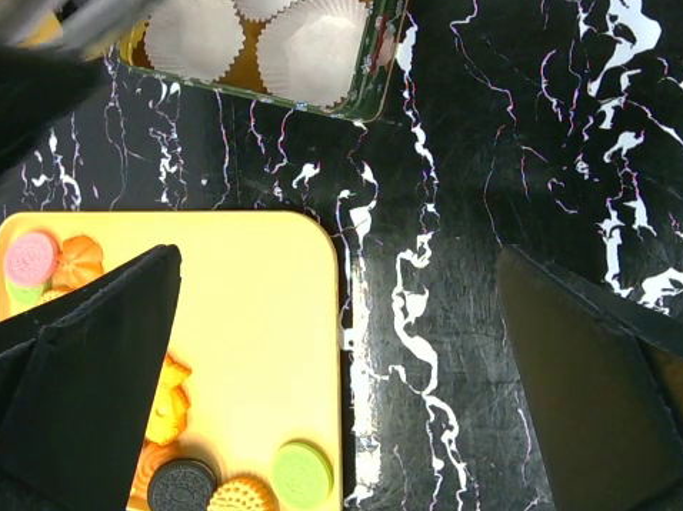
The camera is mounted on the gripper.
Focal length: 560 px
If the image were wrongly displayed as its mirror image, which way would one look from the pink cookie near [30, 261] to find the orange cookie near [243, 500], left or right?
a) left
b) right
a)
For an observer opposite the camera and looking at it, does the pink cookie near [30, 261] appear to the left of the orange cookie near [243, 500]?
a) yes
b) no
b)
